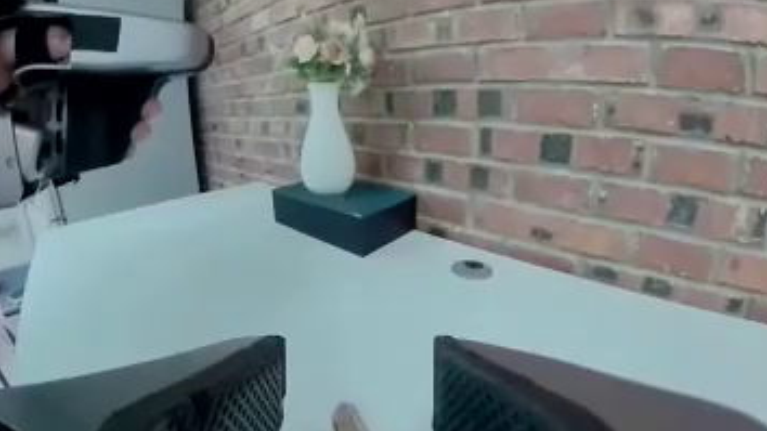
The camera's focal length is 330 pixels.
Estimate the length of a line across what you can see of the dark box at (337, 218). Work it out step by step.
Actual size: about 27.7 cm
Opposite edges: (276, 218), (414, 218)
Size in pixels = 414 - 276 = 138 px
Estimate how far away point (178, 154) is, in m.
1.180
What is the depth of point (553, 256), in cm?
44.9
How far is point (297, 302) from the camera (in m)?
0.401
